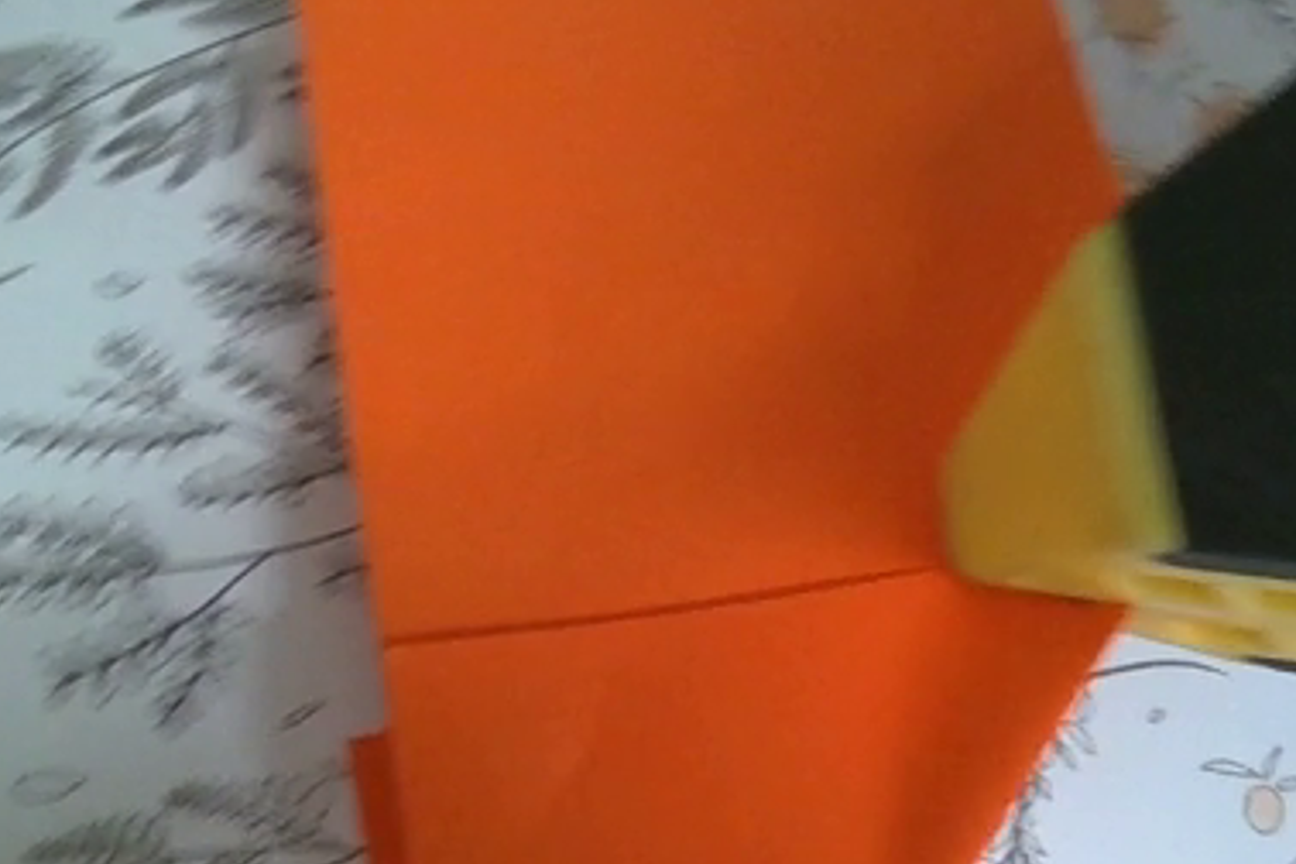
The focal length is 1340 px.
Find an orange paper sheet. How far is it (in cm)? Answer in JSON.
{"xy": [708, 190], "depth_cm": 19.2}
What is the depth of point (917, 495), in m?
0.178
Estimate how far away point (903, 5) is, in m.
0.210
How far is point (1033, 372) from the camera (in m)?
0.138
